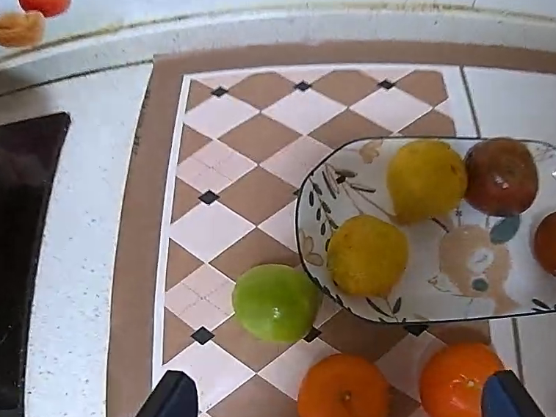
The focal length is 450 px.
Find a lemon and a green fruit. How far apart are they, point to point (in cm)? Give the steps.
Lemon: at (367, 252), depth ≈ 30.3 cm
Green fruit: at (273, 299), depth ≈ 30.0 cm
Gap across the image ≈ 7.1 cm
Depth gap = 30.3 − 30.0 = 0.3 cm
Straight-line distance = √(gap across the image² + depth gap²) = √(7.1² + 0.3²) = 7.1 cm
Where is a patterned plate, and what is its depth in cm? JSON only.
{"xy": [473, 266], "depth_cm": 35.4}
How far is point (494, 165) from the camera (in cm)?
32.6
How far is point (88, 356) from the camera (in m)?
0.328
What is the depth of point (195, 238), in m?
0.366
